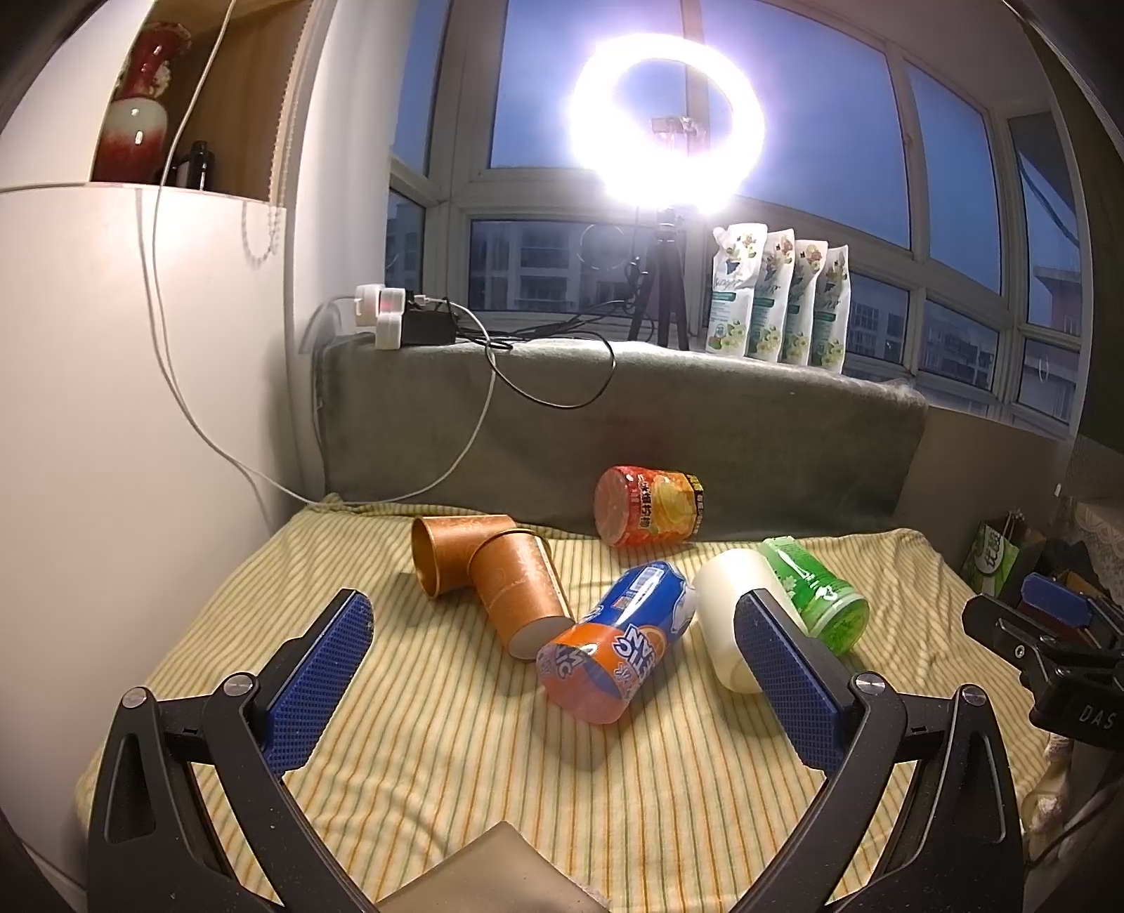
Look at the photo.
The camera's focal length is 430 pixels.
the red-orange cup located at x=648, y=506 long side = 11.6cm.
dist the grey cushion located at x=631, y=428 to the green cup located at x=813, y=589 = 26.2cm.
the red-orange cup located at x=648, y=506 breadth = 7.7cm.
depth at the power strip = 45.0cm.
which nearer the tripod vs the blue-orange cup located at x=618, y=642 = The blue-orange cup.
